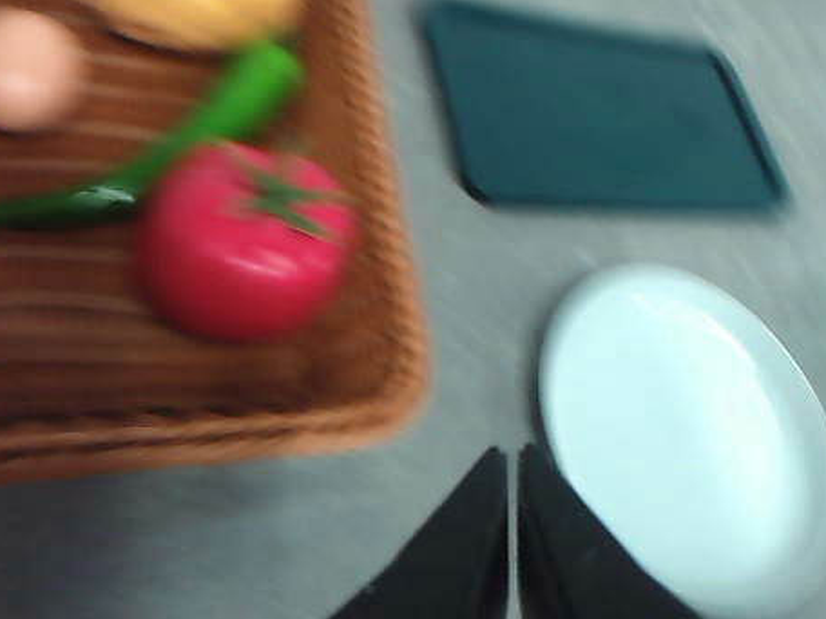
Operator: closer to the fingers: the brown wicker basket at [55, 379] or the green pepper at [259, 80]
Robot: Should be the brown wicker basket.
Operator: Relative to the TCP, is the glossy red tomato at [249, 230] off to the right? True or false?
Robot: false
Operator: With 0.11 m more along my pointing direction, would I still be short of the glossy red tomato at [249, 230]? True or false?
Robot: true
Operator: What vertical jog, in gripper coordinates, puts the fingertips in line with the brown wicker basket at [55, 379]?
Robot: It's 0.077 m down in the gripper's frame.
